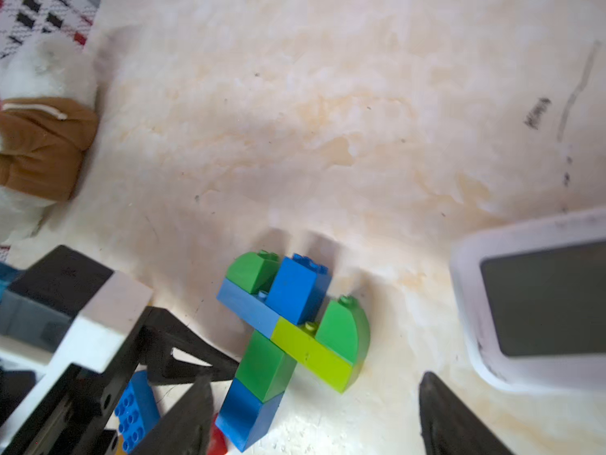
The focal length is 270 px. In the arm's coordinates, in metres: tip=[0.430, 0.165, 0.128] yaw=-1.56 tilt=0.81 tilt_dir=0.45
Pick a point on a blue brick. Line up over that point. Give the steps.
Blue brick: at (298, 291)
Where the gripper would land: (377, 354)
Error right in the image ≈ -0.050 m
Error up in the image ≈ 0.042 m
Image right, in the arm's axes = (cos(yaw), sin(yaw)) = (cos(-1.56), sin(-1.56)) = (0.011, -1.000)
Image up, in the arm's axes = (-sin(yaw), cos(yaw)) = (1.000, 0.011)
Move = error right × image right + error up × image up = -0.050 × (0.011, -1.000) + 0.042 × (1.000, 0.011) = (0.041, 0.050) m
New position = tip + move = (0.430, 0.165) + (0.041, 0.050) = (0.471, 0.215) m
Length of the move = √(0.041² + 0.050²) = 0.065 m
Lined up before the move (within 0.02 m)? 0.065 ≥ 0.02, so no
